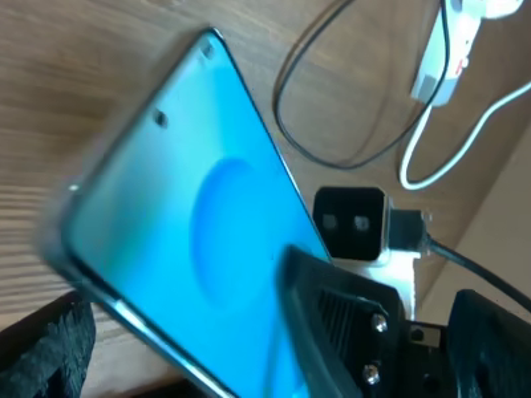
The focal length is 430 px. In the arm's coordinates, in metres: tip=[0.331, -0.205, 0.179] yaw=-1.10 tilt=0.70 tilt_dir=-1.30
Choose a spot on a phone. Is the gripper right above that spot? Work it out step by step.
Phone: at (177, 218)
Where the gripper would land: (220, 259)
Gap right in the picture ≈ -0.009 m
Gap up in the picture ≈ 0.017 m
Picture right, in the arm's axes = (cos(yaw), sin(yaw)) = (cos(-1.10), sin(-1.10)) = (0.454, -0.891)
Picture up, in the arm's axes = (-sin(yaw), cos(yaw)) = (0.891, 0.454)
Move = gap right * picture right + gap up * picture up = -0.009 * (0.454, -0.891) + 0.017 * (0.891, 0.454) = (0.011, 0.016) m
New position = tip + move = (0.331, -0.205) + (0.011, 0.016) = (0.342, -0.189) m
Length of the move = sqrt(0.011^2 + 0.016^2) = 0.019 m
Lined up (within 0.02 m)? 0.019 < 0.02, so yes
